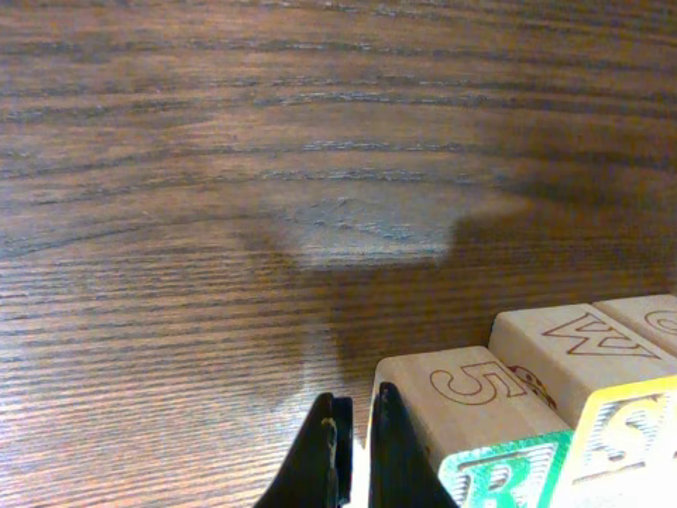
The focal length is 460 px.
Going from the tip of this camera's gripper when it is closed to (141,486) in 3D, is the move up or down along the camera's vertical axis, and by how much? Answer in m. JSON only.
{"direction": "down", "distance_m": 0.017}

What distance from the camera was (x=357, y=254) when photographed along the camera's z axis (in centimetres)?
9.5

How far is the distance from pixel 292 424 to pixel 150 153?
67mm

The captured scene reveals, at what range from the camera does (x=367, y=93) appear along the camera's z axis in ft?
0.274

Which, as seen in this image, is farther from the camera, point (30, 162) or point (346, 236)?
point (346, 236)

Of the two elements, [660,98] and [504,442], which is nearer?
[504,442]

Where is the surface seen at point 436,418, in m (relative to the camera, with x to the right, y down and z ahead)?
(0.019, 0.032, 0.089)

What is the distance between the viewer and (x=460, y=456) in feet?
0.266

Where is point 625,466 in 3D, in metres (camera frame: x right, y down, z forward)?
(0.064, 0.047, 0.100)

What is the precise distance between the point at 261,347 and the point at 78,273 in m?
0.037

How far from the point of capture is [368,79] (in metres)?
0.083

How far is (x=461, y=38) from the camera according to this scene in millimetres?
85

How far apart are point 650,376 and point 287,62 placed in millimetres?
93

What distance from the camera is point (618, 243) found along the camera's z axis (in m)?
0.117

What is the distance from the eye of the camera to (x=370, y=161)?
0.088m

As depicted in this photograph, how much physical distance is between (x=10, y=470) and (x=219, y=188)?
0.070m

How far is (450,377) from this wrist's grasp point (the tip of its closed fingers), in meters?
0.026

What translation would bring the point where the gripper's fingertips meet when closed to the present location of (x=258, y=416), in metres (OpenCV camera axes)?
(-0.018, 0.003, 0.008)

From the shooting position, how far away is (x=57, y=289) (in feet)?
0.262

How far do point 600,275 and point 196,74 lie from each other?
10.8cm

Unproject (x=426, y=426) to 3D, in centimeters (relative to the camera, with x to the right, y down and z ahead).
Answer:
(1.7, 3.3, 8.7)

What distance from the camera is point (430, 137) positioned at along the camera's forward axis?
9.0 cm

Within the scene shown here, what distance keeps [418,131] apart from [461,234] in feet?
0.085

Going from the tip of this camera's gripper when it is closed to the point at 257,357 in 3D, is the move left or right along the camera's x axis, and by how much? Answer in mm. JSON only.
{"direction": "left", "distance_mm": 17}
